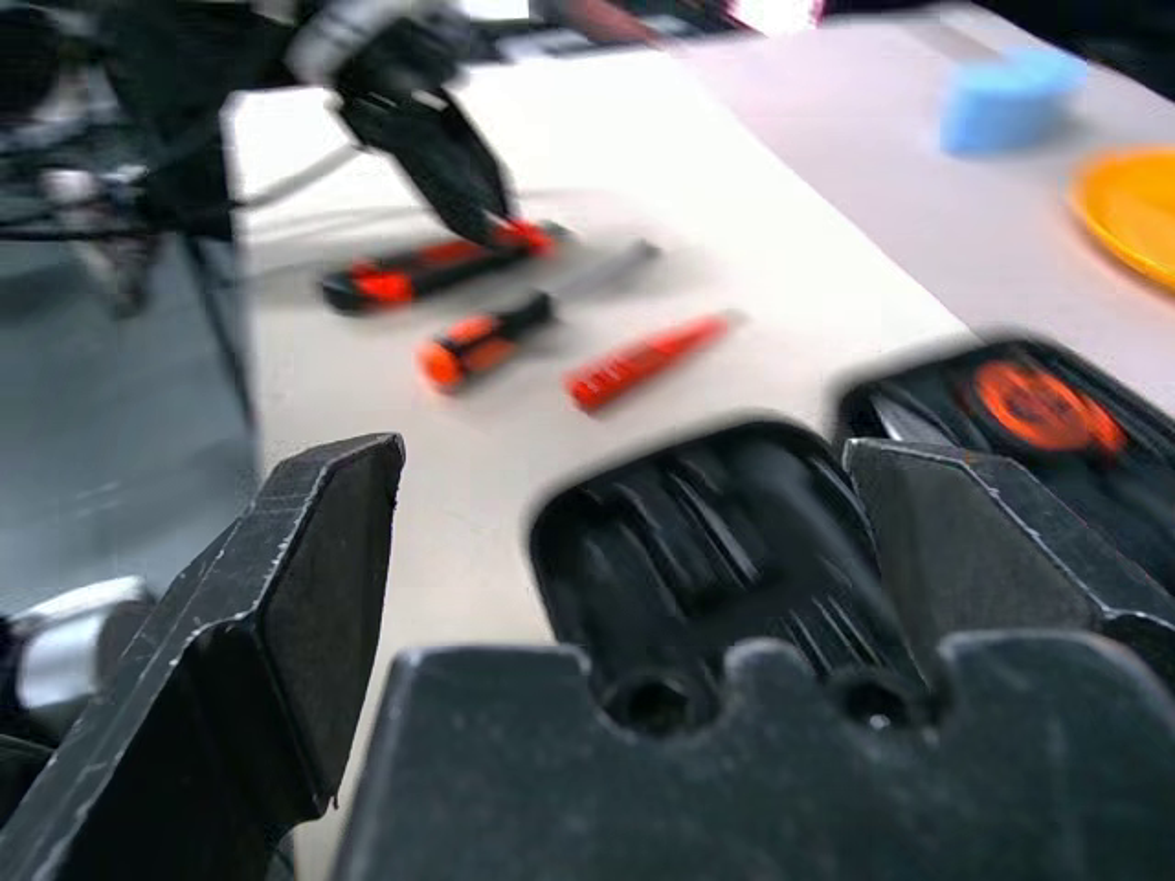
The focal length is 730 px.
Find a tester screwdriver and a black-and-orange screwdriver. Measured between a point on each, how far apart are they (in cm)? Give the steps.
Tester screwdriver: pixel (480, 340), depth ≈ 36.4 cm
Black-and-orange screwdriver: pixel (397, 279), depth ≈ 40.1 cm
Difference in the image plane ≈ 6.4 cm
Depth difference = 40.1 - 36.4 = 3.7 cm
Distance = √(difference in the image plane² + depth difference²) = √(6.4² + 3.7²) = 7.4 cm
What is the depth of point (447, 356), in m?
0.35
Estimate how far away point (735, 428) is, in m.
0.32
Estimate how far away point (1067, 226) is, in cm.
45.2
